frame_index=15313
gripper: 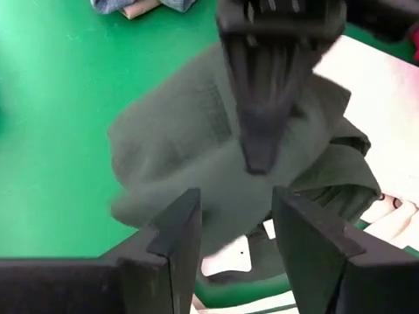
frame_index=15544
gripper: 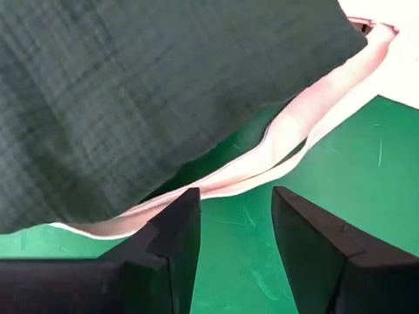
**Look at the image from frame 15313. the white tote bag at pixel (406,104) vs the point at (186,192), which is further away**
The white tote bag at pixel (406,104).

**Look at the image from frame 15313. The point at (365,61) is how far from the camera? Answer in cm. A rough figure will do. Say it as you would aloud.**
Thirty-three centimetres.

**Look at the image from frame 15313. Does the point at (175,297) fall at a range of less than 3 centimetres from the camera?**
No.

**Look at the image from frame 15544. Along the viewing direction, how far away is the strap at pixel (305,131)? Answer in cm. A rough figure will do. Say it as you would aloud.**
Seventeen centimetres.

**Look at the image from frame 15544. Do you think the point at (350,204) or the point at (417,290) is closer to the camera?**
The point at (417,290).

